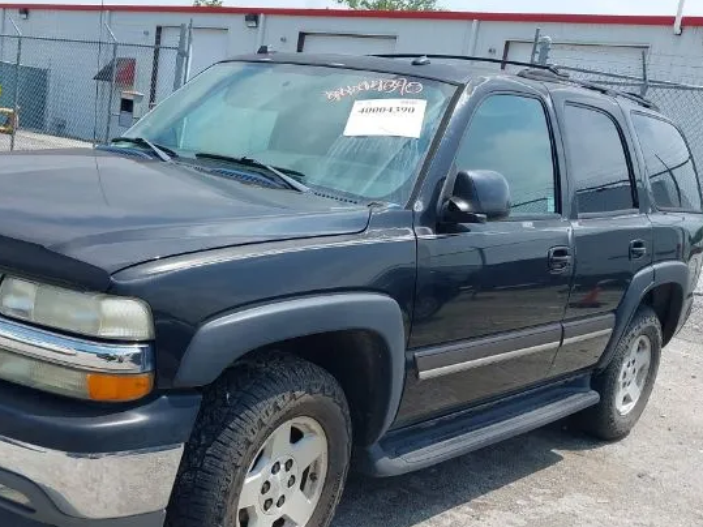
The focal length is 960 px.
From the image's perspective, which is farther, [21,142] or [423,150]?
[21,142]

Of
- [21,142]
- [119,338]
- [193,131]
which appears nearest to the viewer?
[119,338]

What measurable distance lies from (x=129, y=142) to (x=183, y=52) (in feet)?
28.4

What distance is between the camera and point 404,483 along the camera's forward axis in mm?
4585

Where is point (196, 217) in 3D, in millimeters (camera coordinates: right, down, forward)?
(-489, -146, 3017)

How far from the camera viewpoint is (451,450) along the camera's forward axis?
395cm

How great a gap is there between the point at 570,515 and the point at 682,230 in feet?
6.71

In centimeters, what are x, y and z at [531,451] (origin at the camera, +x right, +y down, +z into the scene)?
(101, 106, 544)

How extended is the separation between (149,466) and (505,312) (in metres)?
1.93

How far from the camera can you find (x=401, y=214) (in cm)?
358

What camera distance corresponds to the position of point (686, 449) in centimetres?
587

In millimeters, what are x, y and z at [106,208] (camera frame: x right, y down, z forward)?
(-773, -176, 3002)

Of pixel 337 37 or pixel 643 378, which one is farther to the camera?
pixel 337 37

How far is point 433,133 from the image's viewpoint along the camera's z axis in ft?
12.7

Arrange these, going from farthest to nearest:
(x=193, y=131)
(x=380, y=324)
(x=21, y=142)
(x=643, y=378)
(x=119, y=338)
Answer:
(x=21, y=142) > (x=643, y=378) > (x=193, y=131) > (x=380, y=324) > (x=119, y=338)

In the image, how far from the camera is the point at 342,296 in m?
3.21

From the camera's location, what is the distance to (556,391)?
4.99m

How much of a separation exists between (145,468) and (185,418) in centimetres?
18

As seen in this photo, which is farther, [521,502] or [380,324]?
[521,502]

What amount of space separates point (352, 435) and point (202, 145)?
1.40 meters

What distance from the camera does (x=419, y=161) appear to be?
3.79 metres

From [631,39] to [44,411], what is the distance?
1690 cm

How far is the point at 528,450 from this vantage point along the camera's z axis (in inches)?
215
